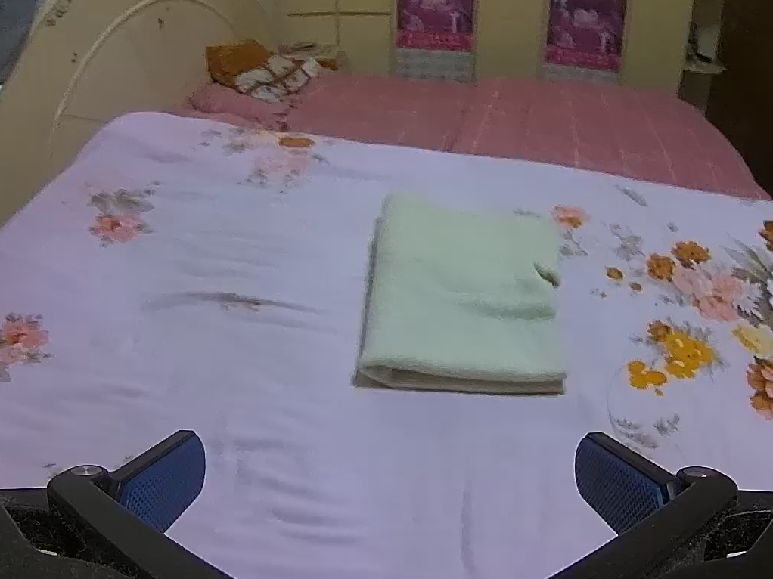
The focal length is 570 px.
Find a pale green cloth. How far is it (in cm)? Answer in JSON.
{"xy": [464, 300], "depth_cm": 57.3}
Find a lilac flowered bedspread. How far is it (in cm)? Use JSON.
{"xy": [165, 323], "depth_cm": 55.2}
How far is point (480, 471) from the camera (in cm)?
44.0
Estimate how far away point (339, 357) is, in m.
0.534
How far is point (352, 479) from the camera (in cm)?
43.0
